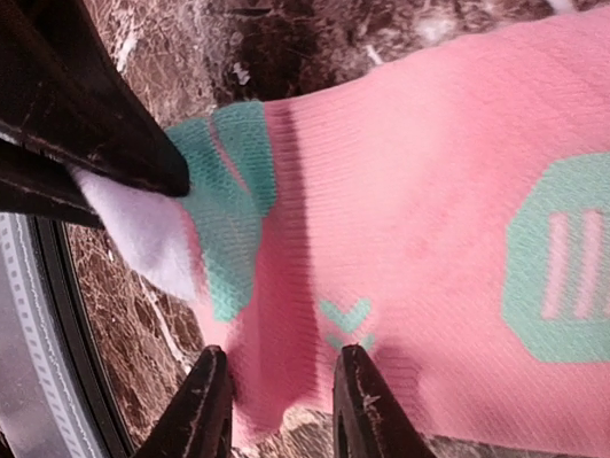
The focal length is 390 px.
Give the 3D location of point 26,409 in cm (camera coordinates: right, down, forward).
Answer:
(-28.2, 18.7, 30.3)

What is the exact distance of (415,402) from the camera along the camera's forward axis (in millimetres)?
88

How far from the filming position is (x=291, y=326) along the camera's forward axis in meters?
0.099

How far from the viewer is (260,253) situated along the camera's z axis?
0.316ft

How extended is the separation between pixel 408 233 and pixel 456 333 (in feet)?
0.082

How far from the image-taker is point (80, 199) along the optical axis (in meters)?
0.070

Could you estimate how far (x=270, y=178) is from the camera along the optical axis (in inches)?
3.88

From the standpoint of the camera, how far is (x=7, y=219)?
229mm

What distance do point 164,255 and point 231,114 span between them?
0.041 metres

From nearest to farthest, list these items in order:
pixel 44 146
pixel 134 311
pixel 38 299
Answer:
pixel 44 146, pixel 134 311, pixel 38 299

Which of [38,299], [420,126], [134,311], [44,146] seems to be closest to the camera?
[44,146]

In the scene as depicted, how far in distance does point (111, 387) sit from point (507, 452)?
19.6 cm

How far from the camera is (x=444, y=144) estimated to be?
7.5 centimetres

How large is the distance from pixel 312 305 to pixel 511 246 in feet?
0.168

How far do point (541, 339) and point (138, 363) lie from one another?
0.552 feet

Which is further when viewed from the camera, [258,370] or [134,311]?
[134,311]

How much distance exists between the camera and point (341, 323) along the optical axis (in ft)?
0.320

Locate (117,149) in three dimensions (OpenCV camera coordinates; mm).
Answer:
(-35, -15, 68)

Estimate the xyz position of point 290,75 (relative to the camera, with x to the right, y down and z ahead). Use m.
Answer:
(-0.004, -0.043, 0.105)

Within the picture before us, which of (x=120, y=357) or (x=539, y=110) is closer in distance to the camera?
(x=539, y=110)

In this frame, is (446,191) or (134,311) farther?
(134,311)

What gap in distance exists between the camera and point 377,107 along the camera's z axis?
0.272 feet

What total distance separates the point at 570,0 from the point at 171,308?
0.164 metres
